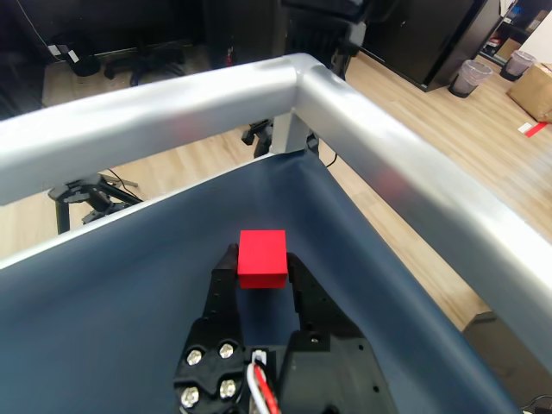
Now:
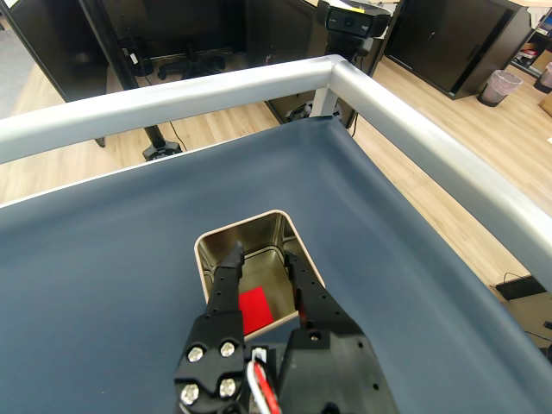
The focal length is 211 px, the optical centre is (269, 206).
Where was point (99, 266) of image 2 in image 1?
out of view
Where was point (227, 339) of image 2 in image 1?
on the gripper
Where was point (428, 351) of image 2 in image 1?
out of view
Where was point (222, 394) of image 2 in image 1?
on the gripper
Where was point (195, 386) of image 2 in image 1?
on the gripper
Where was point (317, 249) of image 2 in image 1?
out of view
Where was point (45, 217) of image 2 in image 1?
out of view
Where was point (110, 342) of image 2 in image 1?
out of view
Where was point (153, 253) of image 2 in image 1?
out of view
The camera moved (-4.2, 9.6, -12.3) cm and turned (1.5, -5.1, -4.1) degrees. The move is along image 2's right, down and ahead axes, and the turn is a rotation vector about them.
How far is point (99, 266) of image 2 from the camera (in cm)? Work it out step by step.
Same point in image 1: out of view, so can't triangulate
Depth ≈ 20.6 cm
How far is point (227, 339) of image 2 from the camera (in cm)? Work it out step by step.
Same point in image 1: it moves with the camera, so can't triangulate
Depth ≈ 7.9 cm
